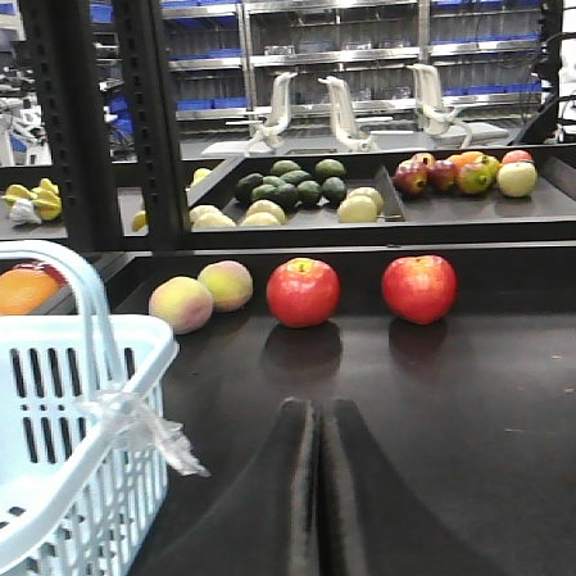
**what's the side-to-side gap from the fingers to the handle near (81,276)
Use inches.**
left: 5.4

**How far forward is the handle near (81,276), measured from the fingertips along where the gripper points? Use inches.**
10.1

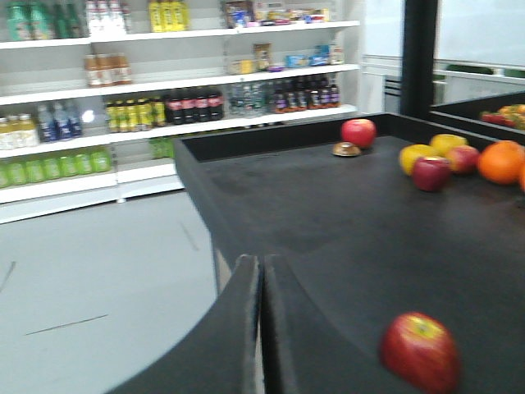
**what's the side-to-side gap from the fingers to the dark red apple near (418,349)
Use inches.**
right: 5.8

**How far forward is the dark red apple near (418,349), measured from the fingertips along where the gripper points? Use inches.**
7.5

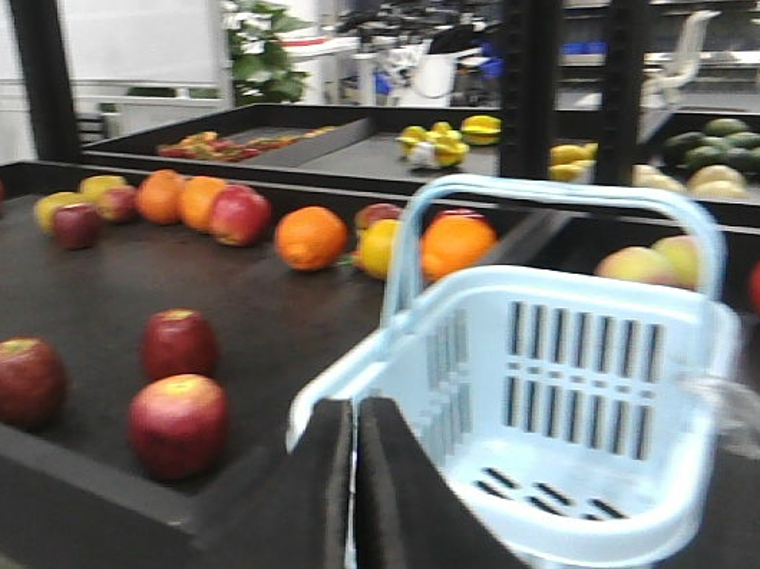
**what's the side-to-side gap from the fingers to the handle
Use inches.**
right: 1.5

**How far forward is the handle, measured from the fingertips along where the gripper points? Use inches.**
13.0

